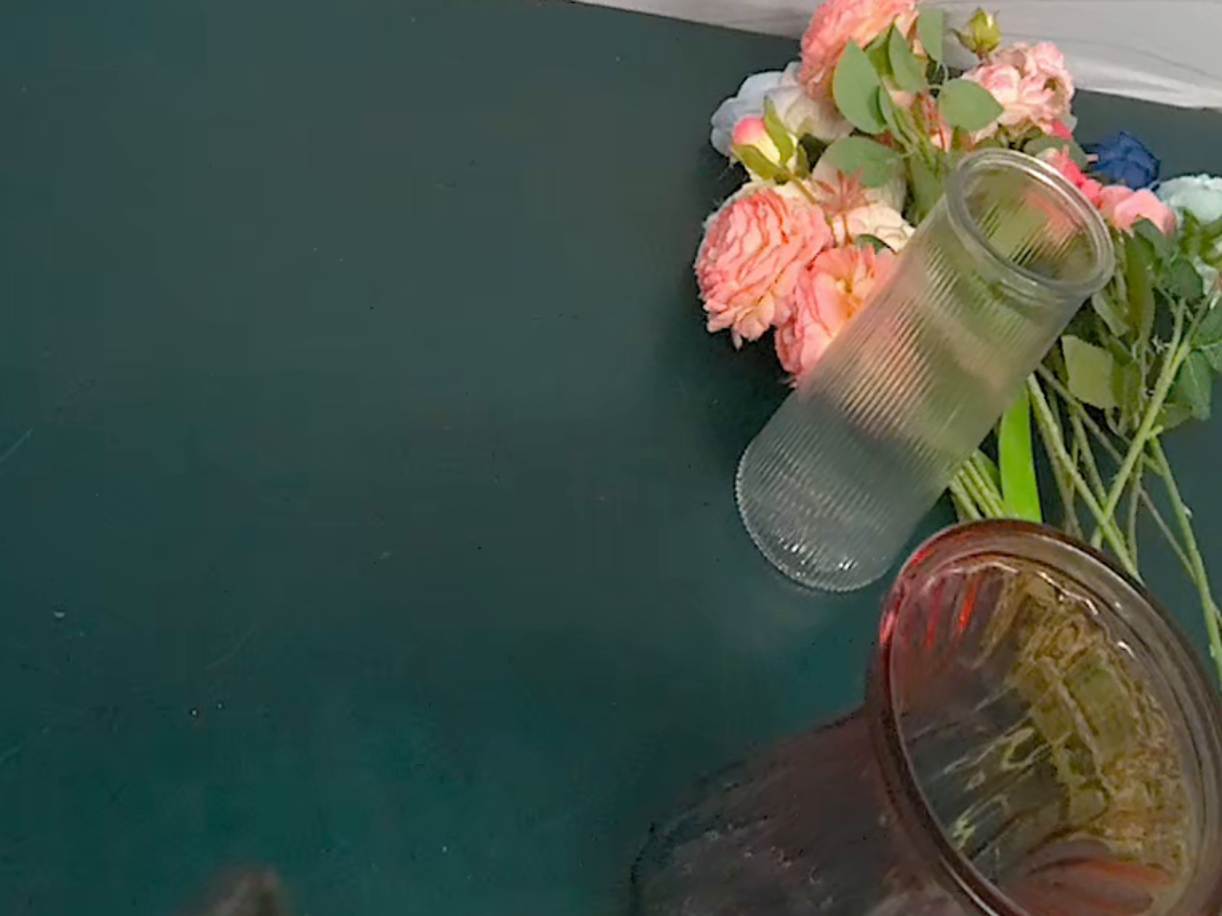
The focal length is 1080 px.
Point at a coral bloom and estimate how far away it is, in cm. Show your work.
Pixel: (764, 229)
Edge pixels: (707, 320), (795, 194)
Apparent span = √((795 − 707)² + (320 − 194)²) = 154 px
Actual span ≈ 7.2 cm
Distance = focal length × actual span / apparent span = 1080 × 7.2 / 154 = 50.5 cm
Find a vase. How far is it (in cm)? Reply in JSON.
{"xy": [1021, 796], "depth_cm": 27.3}
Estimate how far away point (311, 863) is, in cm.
36.3
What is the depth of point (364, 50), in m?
0.589
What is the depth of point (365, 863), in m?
0.369
